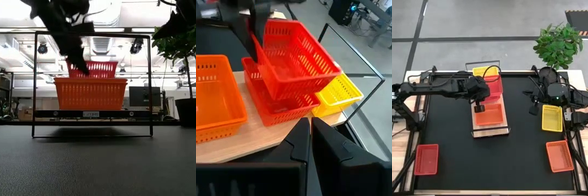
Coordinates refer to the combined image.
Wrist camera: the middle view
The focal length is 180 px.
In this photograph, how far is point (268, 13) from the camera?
0.257m

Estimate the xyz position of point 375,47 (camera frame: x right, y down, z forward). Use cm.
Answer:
(154.3, -95.5, 331.6)

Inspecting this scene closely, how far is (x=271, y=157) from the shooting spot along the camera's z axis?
6.1cm

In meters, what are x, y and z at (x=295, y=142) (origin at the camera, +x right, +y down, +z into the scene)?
(0.001, 0.018, 0.072)

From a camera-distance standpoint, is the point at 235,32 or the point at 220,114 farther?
the point at 220,114

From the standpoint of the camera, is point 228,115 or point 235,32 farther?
point 228,115

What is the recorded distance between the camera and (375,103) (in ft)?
7.129

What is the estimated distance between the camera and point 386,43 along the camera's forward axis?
11.771 ft

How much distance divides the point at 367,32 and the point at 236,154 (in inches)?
154.09

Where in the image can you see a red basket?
(281, 109)

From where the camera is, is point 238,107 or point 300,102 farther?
point 300,102

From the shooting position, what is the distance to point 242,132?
0.318 meters

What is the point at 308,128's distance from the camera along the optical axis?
0.088m

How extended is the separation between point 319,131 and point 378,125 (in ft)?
6.778

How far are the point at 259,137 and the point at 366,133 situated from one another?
1688 millimetres

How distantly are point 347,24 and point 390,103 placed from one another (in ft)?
6.997

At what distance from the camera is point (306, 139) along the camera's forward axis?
75 mm

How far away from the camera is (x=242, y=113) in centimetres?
27.6
